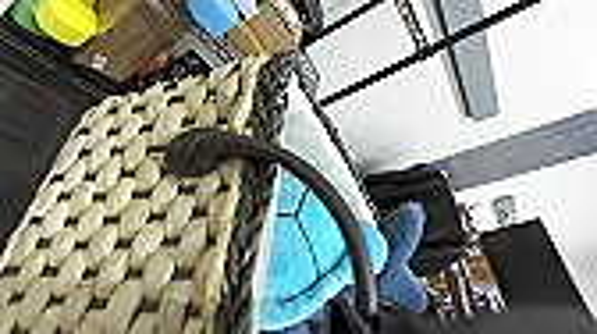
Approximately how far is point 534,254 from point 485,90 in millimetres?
997

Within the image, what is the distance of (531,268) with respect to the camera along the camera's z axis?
67.31 inches

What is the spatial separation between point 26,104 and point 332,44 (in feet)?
3.276

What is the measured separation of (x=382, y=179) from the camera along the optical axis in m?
1.650

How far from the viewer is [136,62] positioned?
87.3cm

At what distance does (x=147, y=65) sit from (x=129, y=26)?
0.438 ft

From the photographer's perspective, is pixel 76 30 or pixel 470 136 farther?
pixel 470 136

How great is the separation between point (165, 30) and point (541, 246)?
6.667 feet

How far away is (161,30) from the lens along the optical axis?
2.615ft

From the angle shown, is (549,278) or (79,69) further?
(549,278)

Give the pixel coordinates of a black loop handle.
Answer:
(321, 182)

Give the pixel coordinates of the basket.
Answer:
[133,239]

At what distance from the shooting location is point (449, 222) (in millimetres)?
1368

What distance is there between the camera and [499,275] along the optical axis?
1782mm

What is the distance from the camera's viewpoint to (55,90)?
3.165 feet

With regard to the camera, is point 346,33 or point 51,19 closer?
point 51,19

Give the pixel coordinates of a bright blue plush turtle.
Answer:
[310, 250]

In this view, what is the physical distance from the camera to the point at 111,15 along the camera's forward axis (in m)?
0.761

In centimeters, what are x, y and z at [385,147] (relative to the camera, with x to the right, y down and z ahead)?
(50.9, -15.9, 177.9)

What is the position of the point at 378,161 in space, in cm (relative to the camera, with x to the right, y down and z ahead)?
(49.7, -8.4, 188.4)
